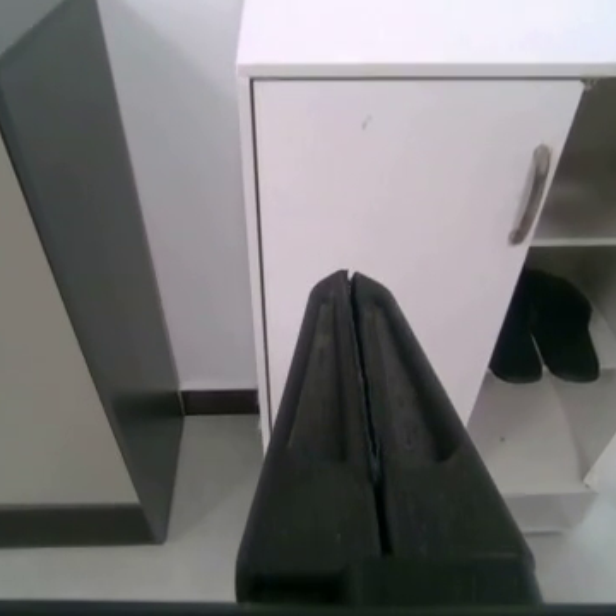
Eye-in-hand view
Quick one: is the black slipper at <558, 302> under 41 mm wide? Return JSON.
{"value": false}

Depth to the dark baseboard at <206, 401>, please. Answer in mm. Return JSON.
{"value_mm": 1115}

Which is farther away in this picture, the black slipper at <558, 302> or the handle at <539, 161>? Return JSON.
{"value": "black slipper"}

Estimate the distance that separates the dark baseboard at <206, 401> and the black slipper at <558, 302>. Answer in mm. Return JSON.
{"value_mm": 665}

